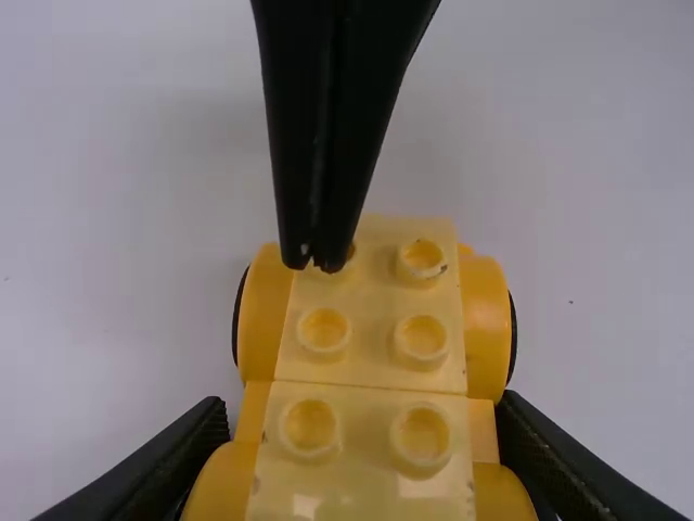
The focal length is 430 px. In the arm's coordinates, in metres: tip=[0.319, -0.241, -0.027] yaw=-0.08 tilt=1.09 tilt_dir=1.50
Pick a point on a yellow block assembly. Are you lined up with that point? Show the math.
Yellow block assembly: pixel (371, 359)
Where the gripper would land if it went straight down: (358, 418)
Error right in the picture ≈ 0.003 m
Error up in the picture ≈ 0.001 m
Picture right, in the arm's axes = (cos(yaw), sin(yaw)) = (cos(-0.08), sin(-0.08)) = (0.997, -0.080)
Picture up, in the arm's axes = (-sin(yaw), cos(yaw)) = (0.080, 0.997)
Move = error right × picture right + error up × picture up = 0.003 × (0.997, -0.080) + 0.001 × (0.080, 0.997) = (0.003, 0.001) m
Target = tip + move = (0.319, -0.241) + (0.003, 0.001) = (0.322, -0.240) m
Length of the move = √(0.003² + 0.001²) = 0.003 m
Lined up (within 0.02 m)? 0.003 < 0.02, so yes
